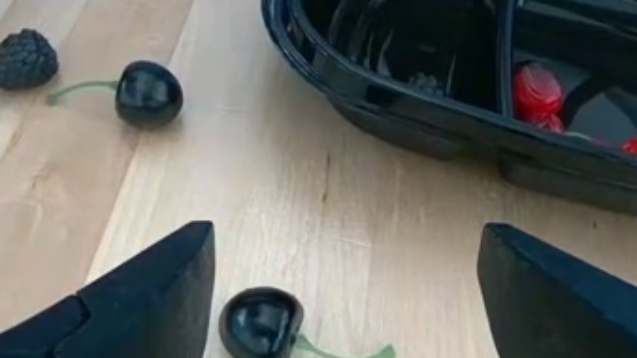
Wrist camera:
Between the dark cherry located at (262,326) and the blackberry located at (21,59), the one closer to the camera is the dark cherry.
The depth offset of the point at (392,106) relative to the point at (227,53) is -6.2 centimeters.
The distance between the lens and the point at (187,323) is 8.9 centimeters.
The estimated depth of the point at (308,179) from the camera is 23.2 centimeters.
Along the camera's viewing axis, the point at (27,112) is 23.6 centimeters out.
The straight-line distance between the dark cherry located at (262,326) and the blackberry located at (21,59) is 14.3 centimeters.
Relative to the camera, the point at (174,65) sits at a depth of 25.7 centimeters.
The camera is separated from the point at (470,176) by 24.1 centimeters.
